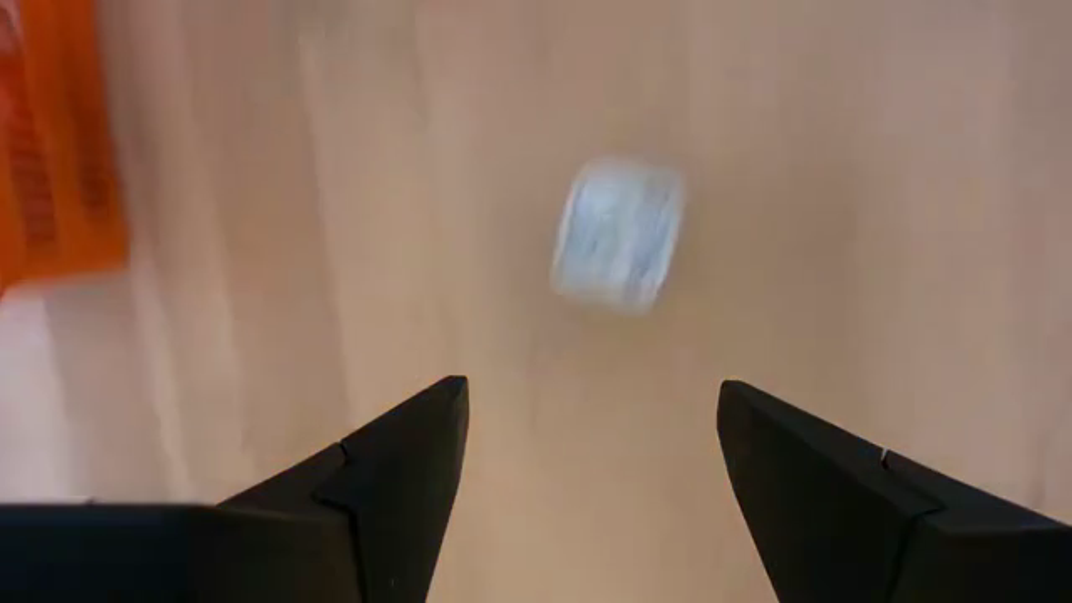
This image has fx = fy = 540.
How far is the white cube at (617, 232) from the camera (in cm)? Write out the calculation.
Physical size ≈ 3.3 cm
Edge pixels: (562, 219), (676, 247)
Size in the image = √((676 - 562)² + (247 - 219)²) = 117 px
Distance = focal length · physical size / size in the image = 540 · 3.3 / 117 = 15.2 cm
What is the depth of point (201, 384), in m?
0.226
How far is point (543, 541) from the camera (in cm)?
20.7
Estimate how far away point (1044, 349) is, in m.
0.170
